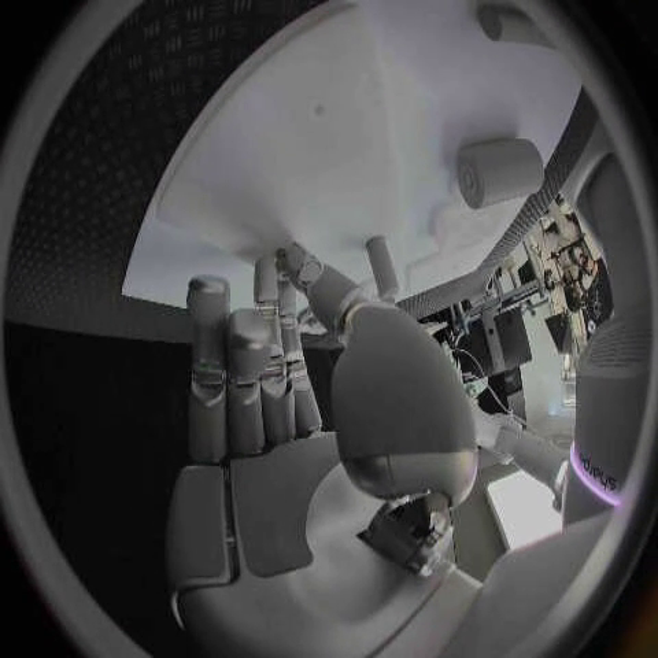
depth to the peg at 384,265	13 cm
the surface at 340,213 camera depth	10 cm
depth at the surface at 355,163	8 cm
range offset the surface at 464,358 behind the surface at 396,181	109 cm
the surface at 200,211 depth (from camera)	7 cm
